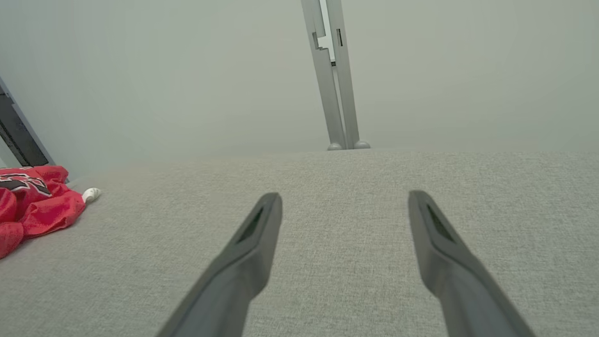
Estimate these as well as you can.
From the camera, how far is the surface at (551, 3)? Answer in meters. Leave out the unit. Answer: 0.529
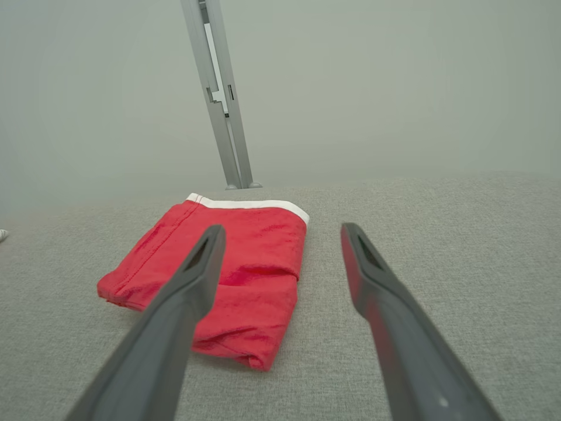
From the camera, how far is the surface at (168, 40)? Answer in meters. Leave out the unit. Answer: 0.652
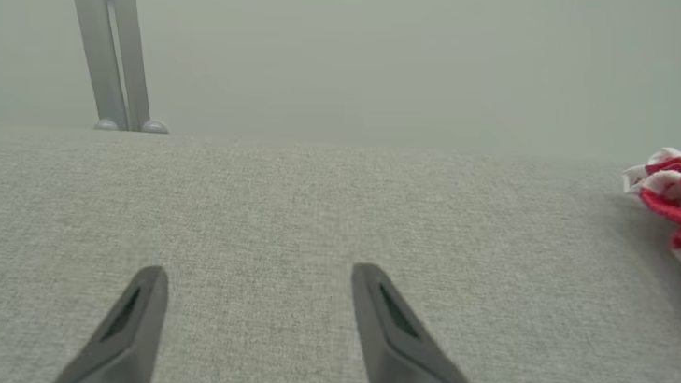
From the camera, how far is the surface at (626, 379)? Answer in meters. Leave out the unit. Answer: 0.185
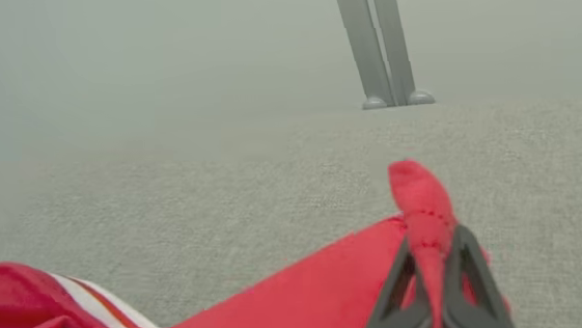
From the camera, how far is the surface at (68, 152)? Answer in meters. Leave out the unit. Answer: 0.542
